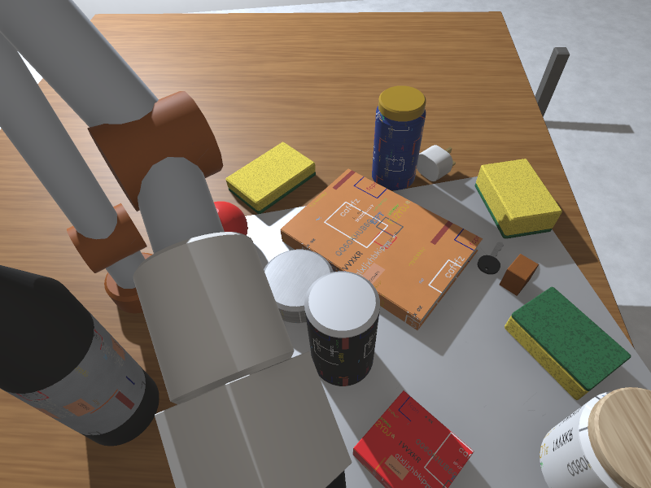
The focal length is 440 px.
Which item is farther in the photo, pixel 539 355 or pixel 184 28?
pixel 184 28

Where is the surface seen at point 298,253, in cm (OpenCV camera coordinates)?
(-3.2, 1.1, 51.8)

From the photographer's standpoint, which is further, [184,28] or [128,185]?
[184,28]

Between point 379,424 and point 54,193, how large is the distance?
35.9 centimetres

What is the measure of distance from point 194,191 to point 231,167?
0.442 m

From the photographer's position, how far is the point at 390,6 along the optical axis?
95.03 inches

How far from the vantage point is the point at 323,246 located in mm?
536

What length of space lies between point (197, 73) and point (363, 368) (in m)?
0.670

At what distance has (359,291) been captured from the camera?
381mm

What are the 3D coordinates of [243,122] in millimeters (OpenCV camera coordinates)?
(-138, -206, 738)

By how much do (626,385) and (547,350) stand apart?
3.58 inches

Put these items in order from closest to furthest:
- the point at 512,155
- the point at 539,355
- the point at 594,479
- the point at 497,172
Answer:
1. the point at 594,479
2. the point at 539,355
3. the point at 497,172
4. the point at 512,155

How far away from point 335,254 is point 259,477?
0.358 meters

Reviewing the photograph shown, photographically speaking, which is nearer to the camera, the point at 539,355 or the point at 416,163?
the point at 539,355

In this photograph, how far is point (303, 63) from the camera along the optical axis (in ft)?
2.773

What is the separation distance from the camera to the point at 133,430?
1.376 ft

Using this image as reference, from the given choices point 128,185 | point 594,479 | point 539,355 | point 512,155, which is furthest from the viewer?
point 512,155

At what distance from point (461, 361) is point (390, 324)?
0.085 m

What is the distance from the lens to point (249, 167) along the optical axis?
24.84 inches

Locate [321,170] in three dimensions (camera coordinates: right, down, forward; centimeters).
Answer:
(-0.7, -11.1, 65.8)

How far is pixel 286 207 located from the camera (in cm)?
61.4

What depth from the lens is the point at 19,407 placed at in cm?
45.3

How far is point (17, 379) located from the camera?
0.291 m
